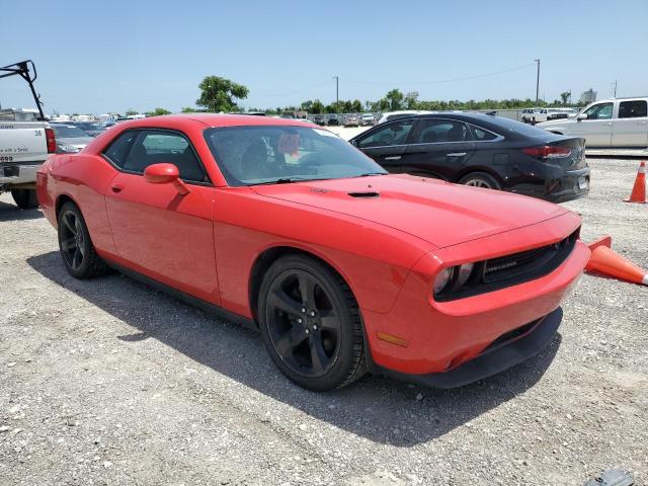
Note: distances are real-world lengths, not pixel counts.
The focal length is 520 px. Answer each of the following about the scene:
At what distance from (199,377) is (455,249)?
5.50ft

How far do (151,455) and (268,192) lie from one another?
1.52 m

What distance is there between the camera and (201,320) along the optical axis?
3863 mm

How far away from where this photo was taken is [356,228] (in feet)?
8.20

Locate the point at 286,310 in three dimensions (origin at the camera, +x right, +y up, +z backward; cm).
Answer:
(-21, -37, -285)

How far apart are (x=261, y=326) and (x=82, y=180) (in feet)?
7.97

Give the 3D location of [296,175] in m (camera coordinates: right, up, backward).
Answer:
(-0.18, 0.44, -3.46)

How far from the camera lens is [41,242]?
6.48 m

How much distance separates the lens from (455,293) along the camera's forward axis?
2.38 m

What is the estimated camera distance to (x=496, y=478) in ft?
7.14

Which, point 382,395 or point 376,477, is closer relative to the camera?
point 376,477

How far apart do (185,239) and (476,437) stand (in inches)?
81.2

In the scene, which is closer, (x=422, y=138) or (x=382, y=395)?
(x=382, y=395)

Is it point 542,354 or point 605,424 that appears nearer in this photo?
point 605,424

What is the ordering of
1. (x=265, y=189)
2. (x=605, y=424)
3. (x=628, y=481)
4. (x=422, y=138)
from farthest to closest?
1. (x=422, y=138)
2. (x=265, y=189)
3. (x=605, y=424)
4. (x=628, y=481)

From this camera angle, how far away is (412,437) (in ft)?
8.07

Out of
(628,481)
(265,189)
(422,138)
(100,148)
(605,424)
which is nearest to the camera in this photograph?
(628,481)

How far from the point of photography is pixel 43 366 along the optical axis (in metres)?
3.23

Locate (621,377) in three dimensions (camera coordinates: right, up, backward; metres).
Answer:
(1.68, -0.76, -2.97)

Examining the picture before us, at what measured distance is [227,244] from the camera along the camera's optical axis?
3074mm

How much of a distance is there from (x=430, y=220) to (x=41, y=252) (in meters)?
5.08

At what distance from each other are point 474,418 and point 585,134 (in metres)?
16.1

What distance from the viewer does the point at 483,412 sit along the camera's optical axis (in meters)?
2.66
